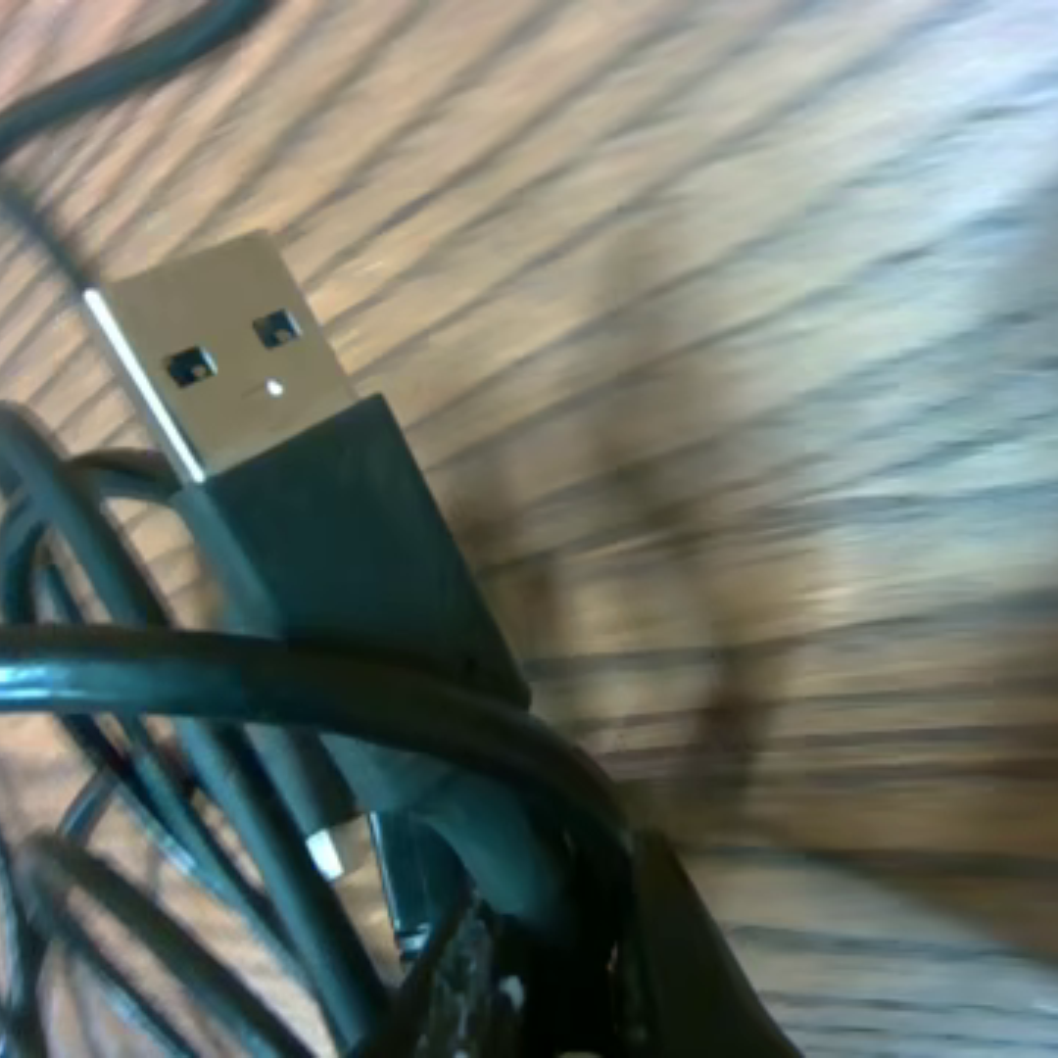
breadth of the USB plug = 0.016 metres
